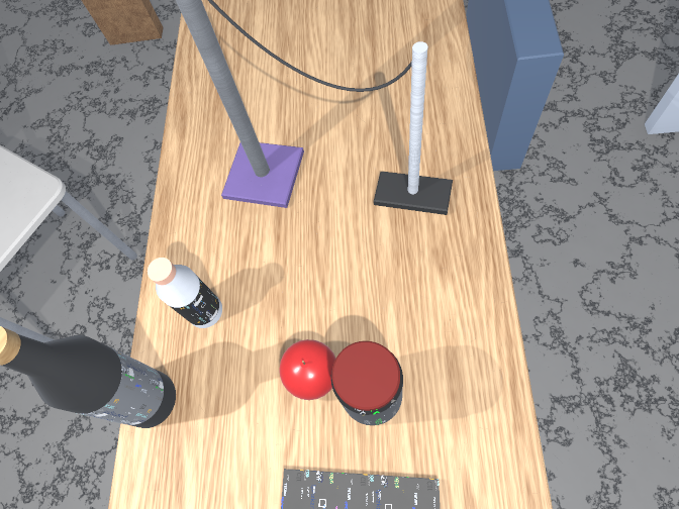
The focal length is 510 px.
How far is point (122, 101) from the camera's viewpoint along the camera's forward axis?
2060mm

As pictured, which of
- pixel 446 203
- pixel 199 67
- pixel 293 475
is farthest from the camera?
pixel 199 67

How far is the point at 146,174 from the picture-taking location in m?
1.892

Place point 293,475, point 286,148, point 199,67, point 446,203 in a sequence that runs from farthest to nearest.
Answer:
point 199,67, point 286,148, point 446,203, point 293,475

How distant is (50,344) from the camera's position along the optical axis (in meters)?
0.467

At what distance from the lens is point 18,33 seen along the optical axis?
231.5cm

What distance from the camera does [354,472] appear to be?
0.615m

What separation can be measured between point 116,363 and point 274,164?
393 mm

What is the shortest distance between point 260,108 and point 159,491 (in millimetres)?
603

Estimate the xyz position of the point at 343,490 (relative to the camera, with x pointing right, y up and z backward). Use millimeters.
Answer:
(3, -275, -598)

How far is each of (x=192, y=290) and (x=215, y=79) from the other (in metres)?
0.255

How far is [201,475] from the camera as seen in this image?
2.066ft

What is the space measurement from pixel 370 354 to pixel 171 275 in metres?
0.244

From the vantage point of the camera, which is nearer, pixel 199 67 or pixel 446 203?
pixel 446 203

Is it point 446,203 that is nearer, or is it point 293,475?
point 293,475

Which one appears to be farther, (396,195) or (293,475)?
(396,195)

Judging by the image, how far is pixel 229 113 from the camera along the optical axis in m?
0.652

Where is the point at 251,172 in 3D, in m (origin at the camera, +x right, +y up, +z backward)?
(-0.139, 0.130, -0.793)

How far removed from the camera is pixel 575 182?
1.691m

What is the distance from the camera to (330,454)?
0.626 meters

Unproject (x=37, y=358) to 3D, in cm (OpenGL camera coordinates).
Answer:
(-27.0, -9.3, -43.8)

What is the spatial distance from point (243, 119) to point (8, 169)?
1.079 m

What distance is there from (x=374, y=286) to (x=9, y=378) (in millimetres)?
1494
